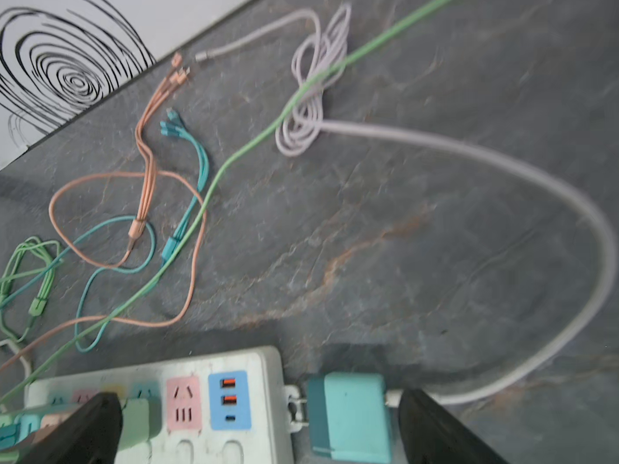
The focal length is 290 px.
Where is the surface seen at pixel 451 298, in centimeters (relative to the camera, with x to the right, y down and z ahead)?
(8.3, 3.8, 19.5)

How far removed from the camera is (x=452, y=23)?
9.44 inches

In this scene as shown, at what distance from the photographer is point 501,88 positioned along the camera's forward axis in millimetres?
216

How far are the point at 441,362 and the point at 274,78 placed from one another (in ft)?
0.86

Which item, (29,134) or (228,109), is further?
(29,134)

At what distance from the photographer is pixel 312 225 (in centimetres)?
23.7

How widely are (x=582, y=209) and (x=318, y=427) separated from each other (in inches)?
7.24

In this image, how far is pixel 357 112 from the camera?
249 millimetres

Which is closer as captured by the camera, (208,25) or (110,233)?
(110,233)

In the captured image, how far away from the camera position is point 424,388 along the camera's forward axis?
0.19 meters

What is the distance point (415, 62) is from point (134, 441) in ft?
1.11

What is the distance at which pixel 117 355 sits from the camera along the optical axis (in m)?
0.28

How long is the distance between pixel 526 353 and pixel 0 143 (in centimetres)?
85.7

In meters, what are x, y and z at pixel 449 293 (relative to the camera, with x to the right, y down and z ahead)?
(0.083, 0.035, 0.196)

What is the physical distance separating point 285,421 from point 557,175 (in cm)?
21.8

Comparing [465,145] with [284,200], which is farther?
[284,200]

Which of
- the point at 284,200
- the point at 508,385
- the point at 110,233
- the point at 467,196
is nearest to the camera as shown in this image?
the point at 508,385

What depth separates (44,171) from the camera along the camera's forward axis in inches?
16.95

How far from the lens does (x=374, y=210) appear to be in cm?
22.5

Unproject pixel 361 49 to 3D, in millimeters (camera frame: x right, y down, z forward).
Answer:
(41, -145, 263)

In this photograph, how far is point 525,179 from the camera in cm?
20.0

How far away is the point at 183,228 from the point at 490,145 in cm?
25.3

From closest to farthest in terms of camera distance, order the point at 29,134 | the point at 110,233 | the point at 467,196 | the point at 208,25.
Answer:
the point at 467,196
the point at 110,233
the point at 208,25
the point at 29,134
